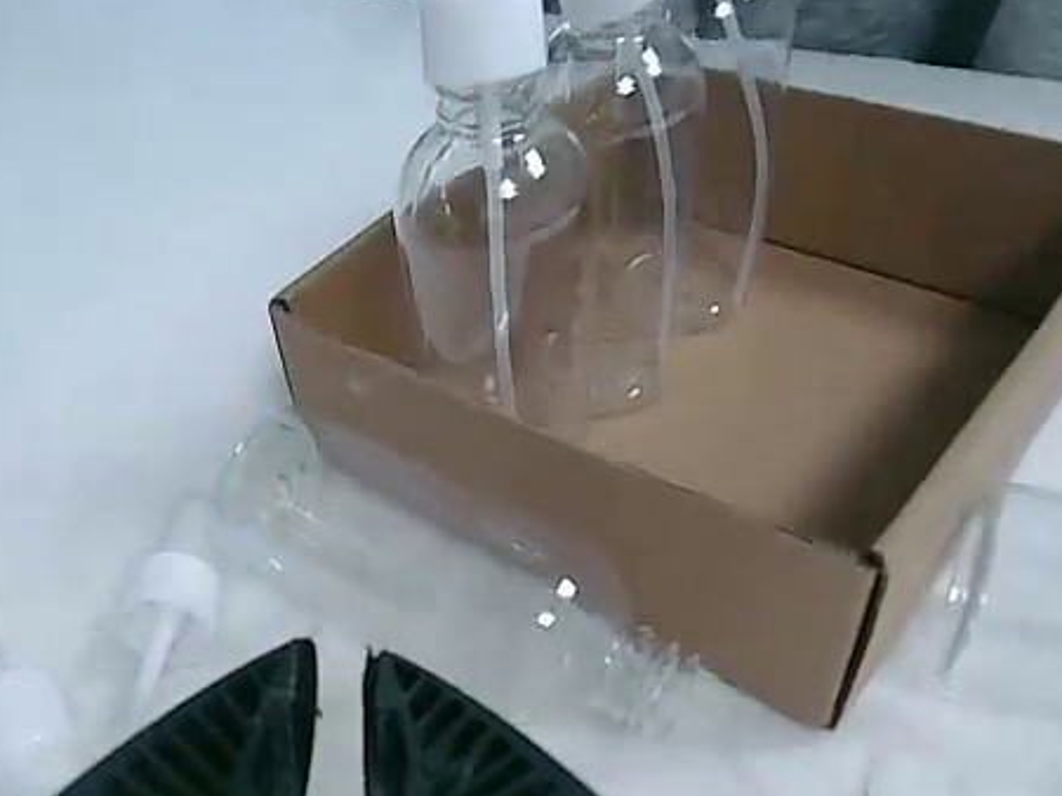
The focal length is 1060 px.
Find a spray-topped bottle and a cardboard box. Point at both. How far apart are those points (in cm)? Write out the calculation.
Spray-topped bottle: pixel (493, 175), depth ≈ 20.7 cm
Cardboard box: pixel (808, 418), depth ≈ 28.3 cm
Offset in the image plane ≈ 10.0 cm
Depth offset = 28.3 - 20.7 = 7.6 cm
Distance = sqrt(offset in the image plane^2 + depth offset^2) = sqrt(10.0^2 + 7.6^2) = 12.6 cm
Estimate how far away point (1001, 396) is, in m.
0.206
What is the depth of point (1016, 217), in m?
0.277
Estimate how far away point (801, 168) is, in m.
0.310
